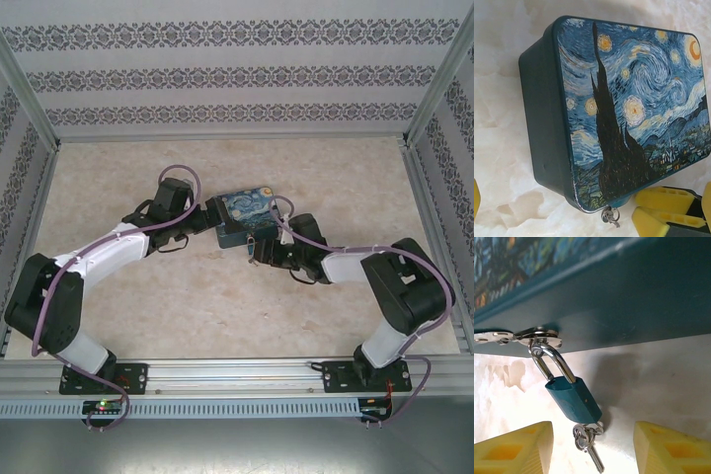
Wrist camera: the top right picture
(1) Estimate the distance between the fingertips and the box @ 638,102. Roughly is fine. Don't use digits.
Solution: ten centimetres
